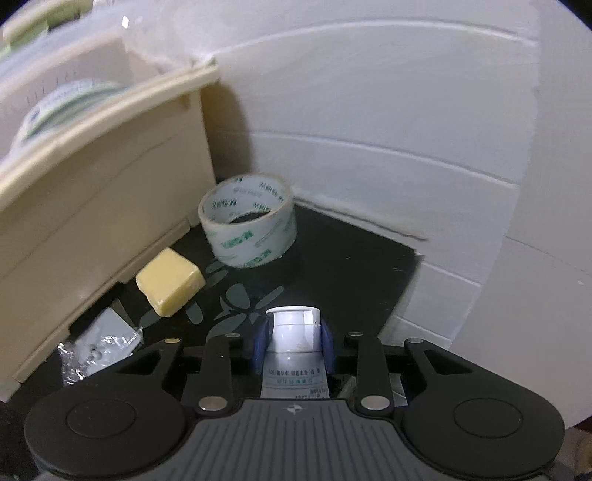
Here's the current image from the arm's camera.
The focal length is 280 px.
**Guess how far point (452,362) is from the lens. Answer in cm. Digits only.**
7

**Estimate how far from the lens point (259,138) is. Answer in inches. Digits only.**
11

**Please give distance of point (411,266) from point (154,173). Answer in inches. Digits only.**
10

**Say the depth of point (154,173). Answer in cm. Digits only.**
22

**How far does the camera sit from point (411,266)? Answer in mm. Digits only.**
223

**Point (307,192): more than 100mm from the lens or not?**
Yes

